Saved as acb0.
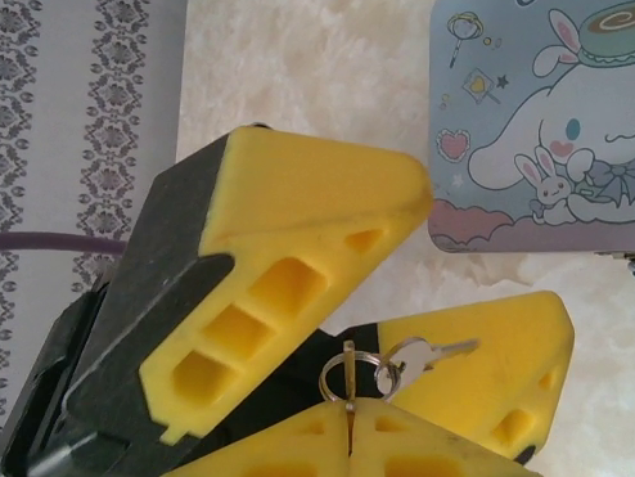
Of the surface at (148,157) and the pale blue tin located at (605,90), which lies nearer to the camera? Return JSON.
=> {"estimate": "pale blue tin located at (605,90)"}
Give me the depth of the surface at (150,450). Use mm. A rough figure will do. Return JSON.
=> {"estimate_mm": 92}
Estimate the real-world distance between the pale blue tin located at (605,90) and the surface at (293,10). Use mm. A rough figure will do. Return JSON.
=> {"estimate_mm": 381}
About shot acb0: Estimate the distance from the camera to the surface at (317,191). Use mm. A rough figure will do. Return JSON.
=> {"estimate_mm": 86}
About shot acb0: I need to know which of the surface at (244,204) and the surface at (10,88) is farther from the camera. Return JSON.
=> {"estimate": "surface at (10,88)"}
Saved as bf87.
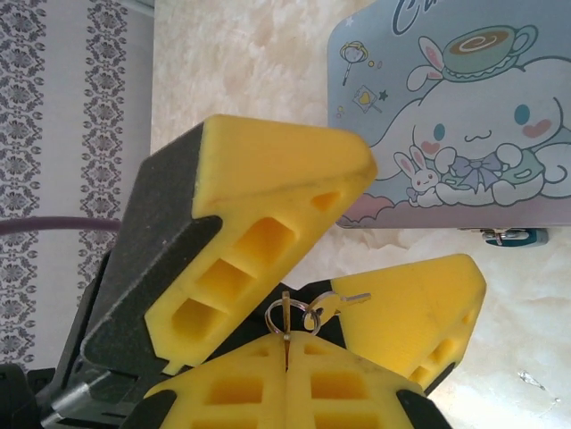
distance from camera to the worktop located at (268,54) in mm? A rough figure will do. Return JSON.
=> {"estimate_mm": 395}
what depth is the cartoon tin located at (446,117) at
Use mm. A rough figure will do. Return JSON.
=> {"estimate_mm": 166}
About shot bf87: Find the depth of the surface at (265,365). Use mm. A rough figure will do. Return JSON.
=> {"estimate_mm": 73}
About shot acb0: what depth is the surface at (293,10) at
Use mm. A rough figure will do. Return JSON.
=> {"estimate_mm": 492}
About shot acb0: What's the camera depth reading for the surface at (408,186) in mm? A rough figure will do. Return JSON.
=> {"estimate_mm": 87}
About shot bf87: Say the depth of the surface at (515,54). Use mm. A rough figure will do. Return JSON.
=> {"estimate_mm": 145}
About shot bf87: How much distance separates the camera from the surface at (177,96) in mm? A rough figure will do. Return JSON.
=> {"estimate_mm": 575}
